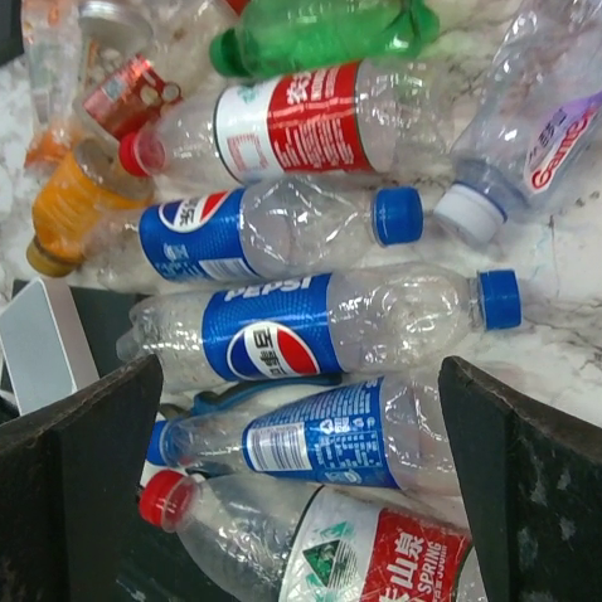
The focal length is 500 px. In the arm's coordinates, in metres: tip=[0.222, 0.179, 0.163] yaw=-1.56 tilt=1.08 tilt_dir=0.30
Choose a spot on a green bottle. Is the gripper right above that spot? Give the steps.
Green bottle: pixel (281, 35)
Spot straight below the gripper: (413, 368)
Gap right in the image: about -0.066 m
Gap up in the image: about 0.197 m
Image right, in the arm's axes = (cos(yaw), sin(yaw)) = (cos(-1.56), sin(-1.56)) = (0.011, -1.000)
Image up, in the arm's axes = (-sin(yaw), cos(yaw)) = (1.000, 0.011)
Move = gap right * image right + gap up * image up = -0.066 * (0.011, -1.000) + 0.197 * (1.000, 0.011) = (0.196, 0.068) m
Goal = tip + move = (0.222, 0.179) + (0.196, 0.068) = (0.418, 0.247) m
Length of the move = sqrt(0.196^2 + 0.068^2) = 0.207 m
Lined up (within 0.02 m)? 0.207 >= 0.02, so no
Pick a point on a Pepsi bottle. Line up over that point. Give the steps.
Pepsi bottle: pixel (384, 319)
Spot straight below the gripper: (413, 368)
Gap right in the image: about -0.013 m
Gap up in the image: about 0.025 m
Image right, in the arm's axes = (cos(yaw), sin(yaw)) = (cos(-1.56), sin(-1.56)) = (0.011, -1.000)
Image up, in the arm's axes = (-sin(yaw), cos(yaw)) = (1.000, 0.011)
Move = gap right * image right + gap up * image up = -0.013 * (0.011, -1.000) + 0.025 * (1.000, 0.011) = (0.025, 0.013) m
Goal = tip + move = (0.222, 0.179) + (0.025, 0.013) = (0.247, 0.192) m
Length of the move = sqrt(0.025^2 + 0.013^2) = 0.028 m
Lined up already (within 0.02 m)? 0.028 >= 0.02, so no
